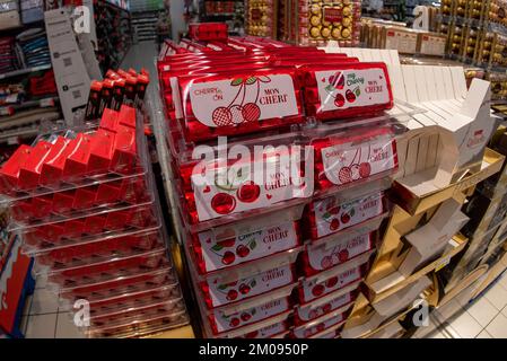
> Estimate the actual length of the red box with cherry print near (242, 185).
188 millimetres
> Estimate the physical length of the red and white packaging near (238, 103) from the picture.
192 millimetres
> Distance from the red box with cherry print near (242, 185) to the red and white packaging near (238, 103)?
129 millimetres
